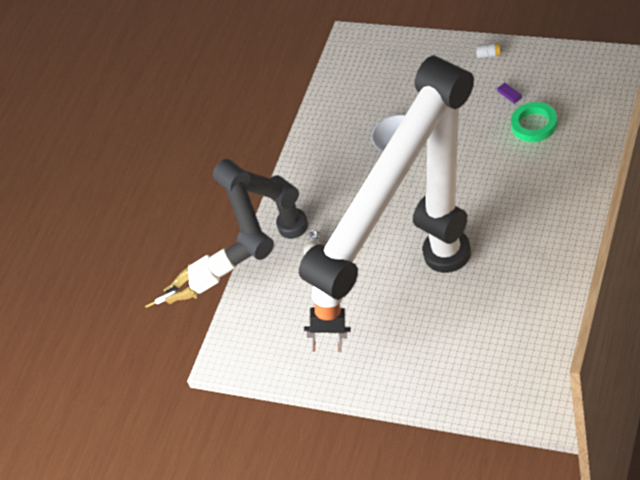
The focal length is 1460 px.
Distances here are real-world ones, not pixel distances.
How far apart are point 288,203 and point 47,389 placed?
1.252m

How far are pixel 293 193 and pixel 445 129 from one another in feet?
1.594

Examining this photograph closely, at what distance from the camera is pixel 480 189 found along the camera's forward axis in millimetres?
3548

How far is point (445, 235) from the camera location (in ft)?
10.809

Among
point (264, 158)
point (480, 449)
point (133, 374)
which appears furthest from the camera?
point (264, 158)

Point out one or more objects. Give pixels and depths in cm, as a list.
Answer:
- battery [488, 50]: 378.8 cm

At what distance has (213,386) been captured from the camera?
3353 mm

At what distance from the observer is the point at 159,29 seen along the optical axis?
5.213 metres

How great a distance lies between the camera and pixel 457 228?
3.323 meters

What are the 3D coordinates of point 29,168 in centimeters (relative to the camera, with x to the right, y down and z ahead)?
(-97.5, -24.0, 491.3)

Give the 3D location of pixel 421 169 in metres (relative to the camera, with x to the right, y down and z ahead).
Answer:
(0.251, -0.175, 3.623)

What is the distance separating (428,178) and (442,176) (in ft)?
0.135

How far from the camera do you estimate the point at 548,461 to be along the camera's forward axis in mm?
3873

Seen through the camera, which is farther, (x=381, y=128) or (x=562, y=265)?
(x=381, y=128)

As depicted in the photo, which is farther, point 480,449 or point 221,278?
point 221,278

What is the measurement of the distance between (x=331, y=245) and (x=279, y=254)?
20.08 inches

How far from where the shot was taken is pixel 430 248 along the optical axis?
11.230ft

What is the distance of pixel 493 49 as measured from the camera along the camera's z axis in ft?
12.420
